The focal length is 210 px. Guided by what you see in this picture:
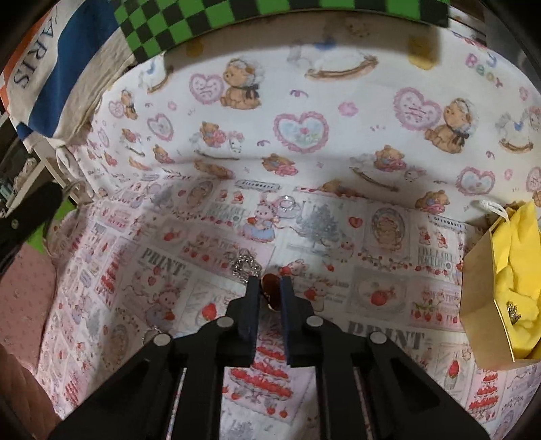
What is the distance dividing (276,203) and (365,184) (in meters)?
0.07

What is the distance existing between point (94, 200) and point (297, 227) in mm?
546

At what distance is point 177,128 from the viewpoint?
0.15 meters

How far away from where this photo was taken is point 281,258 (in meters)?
0.14

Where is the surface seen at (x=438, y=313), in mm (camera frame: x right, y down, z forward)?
(113, 57, 95)

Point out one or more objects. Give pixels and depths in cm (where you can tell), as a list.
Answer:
- printed cloth (338, 271): 13.0 cm
- clear-stone ring (287, 205)
- teddy-bear sheet (304, 129): 12.0 cm
- small brown paper bag (487, 294)

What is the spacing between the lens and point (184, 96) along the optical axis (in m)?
0.12

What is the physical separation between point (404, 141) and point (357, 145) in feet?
0.10

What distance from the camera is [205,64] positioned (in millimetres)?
98

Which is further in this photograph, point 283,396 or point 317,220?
point 317,220

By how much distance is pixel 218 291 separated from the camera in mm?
136

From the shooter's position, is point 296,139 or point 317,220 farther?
point 317,220

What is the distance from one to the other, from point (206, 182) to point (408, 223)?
0.636 feet

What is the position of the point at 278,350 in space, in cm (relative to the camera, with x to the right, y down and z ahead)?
(0.5, 7.3, 10.9)

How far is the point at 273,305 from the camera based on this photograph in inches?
4.76

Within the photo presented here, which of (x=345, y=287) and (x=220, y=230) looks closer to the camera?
(x=345, y=287)

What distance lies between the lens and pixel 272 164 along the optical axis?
16.2 cm

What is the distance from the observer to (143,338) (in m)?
0.12
